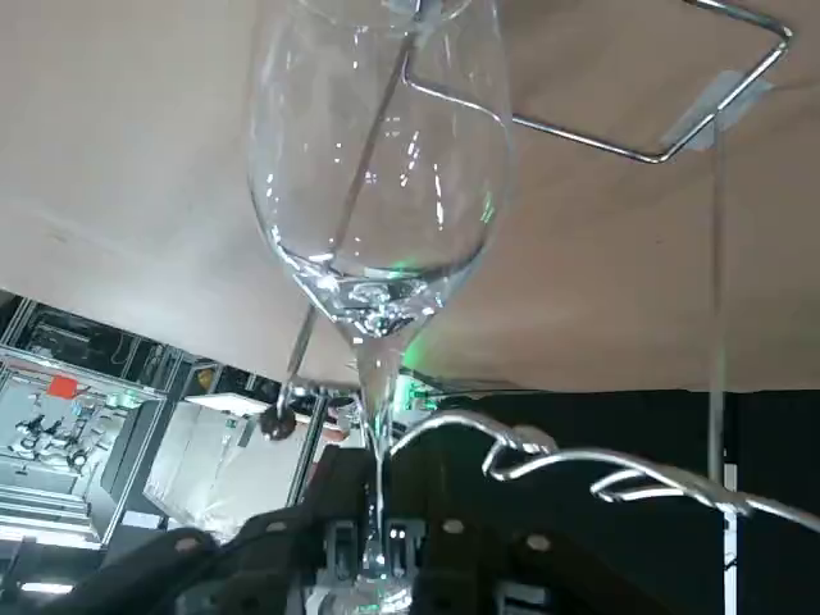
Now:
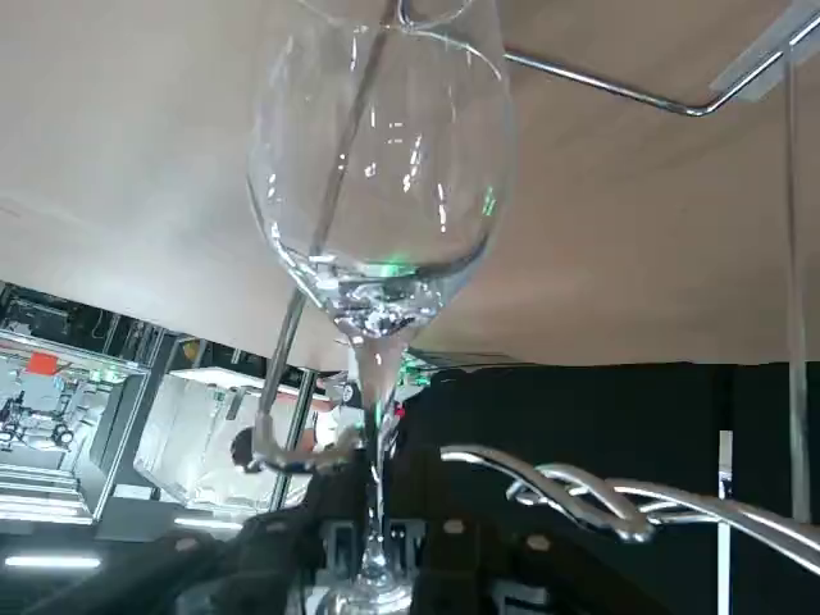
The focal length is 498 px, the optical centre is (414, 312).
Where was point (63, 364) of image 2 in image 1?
[82, 388]
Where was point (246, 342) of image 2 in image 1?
[259, 365]
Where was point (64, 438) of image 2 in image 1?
[77, 461]
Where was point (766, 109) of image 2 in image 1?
[712, 158]
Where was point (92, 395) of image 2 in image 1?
[108, 420]
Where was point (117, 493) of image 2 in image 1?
[126, 521]
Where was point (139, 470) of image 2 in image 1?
[149, 497]
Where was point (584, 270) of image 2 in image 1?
[575, 298]
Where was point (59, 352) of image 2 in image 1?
[79, 376]
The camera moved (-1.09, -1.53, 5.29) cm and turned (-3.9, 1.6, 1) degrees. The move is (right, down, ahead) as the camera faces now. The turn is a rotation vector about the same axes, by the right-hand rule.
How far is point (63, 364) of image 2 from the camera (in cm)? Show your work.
Same point in image 1: (82, 388)
Lens distortion: small
Corrected for the turn = (82, 388) rotated by (3.9, -1.6, -1) degrees = (66, 361)
Parallax in x = 66 − 63 = 3 px, too small to triangulate
Depth by eye ≈ 447.0 cm
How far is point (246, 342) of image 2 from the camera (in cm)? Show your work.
Same point in image 1: (259, 365)
Lens distortion: small
Corrected for the turn = (259, 365) rotated by (3.9, -1.6, -1) degrees = (245, 334)
Parallax in y = 334 − 342 = -8 px, too small to triangulate
Depth by eye ≈ 146.3 cm
